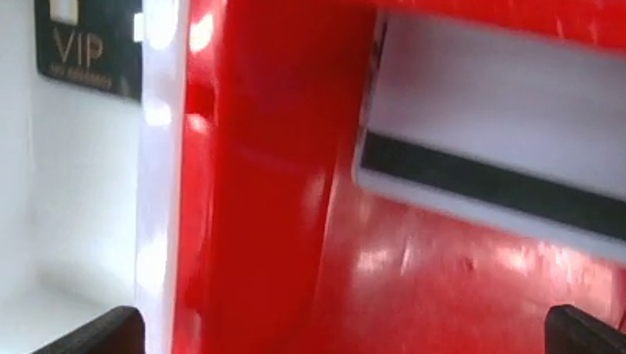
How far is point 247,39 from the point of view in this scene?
0.463ft

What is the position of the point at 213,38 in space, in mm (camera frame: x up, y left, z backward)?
(26, 19, -135)

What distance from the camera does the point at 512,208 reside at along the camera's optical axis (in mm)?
189

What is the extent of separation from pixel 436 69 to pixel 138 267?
9.4 centimetres

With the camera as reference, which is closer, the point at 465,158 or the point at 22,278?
the point at 465,158

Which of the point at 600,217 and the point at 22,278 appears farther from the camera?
the point at 22,278

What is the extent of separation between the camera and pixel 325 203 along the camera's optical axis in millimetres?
209

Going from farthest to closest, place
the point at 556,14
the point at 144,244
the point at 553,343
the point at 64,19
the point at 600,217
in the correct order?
the point at 64,19 > the point at 600,217 > the point at 144,244 > the point at 553,343 > the point at 556,14

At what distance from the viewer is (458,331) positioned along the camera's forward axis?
0.220 metres

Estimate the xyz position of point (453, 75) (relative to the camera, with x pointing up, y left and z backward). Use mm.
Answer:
(27, -38, -186)

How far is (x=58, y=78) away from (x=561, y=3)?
7.30 inches

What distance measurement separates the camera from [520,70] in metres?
0.179

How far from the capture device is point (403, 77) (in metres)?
0.191

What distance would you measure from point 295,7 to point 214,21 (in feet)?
0.085

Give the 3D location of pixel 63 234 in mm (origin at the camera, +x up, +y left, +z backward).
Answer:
(-23, 99, -273)

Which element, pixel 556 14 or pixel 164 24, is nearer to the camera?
pixel 556 14

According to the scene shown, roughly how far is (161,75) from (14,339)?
0.528ft

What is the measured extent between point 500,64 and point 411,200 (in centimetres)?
4.6

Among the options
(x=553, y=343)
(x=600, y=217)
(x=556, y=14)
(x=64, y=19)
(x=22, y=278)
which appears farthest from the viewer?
(x=22, y=278)

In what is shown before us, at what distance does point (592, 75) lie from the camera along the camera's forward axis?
17.3 cm

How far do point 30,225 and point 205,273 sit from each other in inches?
5.83

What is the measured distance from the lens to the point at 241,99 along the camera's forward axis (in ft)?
0.479

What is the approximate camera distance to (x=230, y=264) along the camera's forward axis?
0.161m
